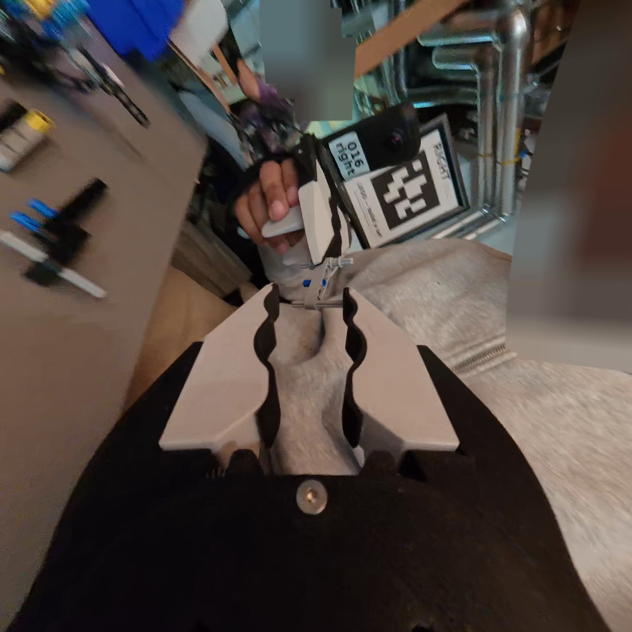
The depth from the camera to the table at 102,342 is 13 centimetres.
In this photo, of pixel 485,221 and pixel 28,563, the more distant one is pixel 485,221.
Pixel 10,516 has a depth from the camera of 8 centimetres.
